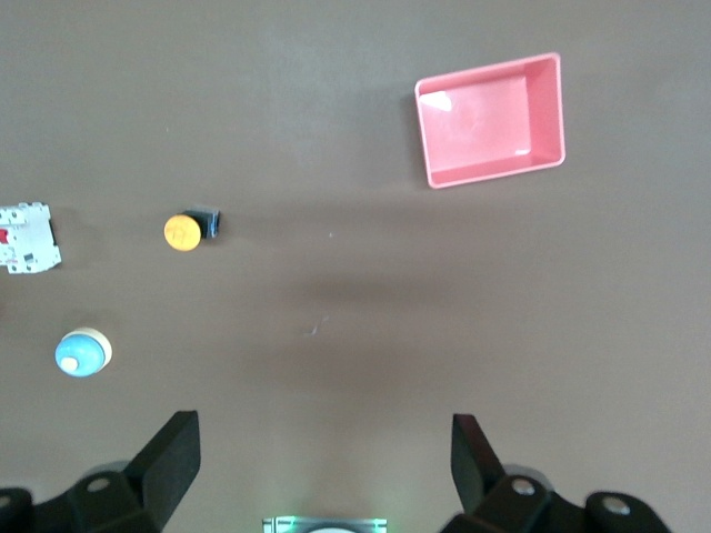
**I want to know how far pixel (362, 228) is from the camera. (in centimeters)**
Estimated at 53.8 cm.

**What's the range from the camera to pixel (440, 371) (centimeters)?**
Somewhere near 59.7 cm.

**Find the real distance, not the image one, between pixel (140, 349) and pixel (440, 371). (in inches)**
Around 16.3 in.

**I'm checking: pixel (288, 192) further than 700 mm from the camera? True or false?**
False.

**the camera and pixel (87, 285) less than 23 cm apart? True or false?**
False.

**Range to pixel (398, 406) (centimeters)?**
61.3 cm from the camera.

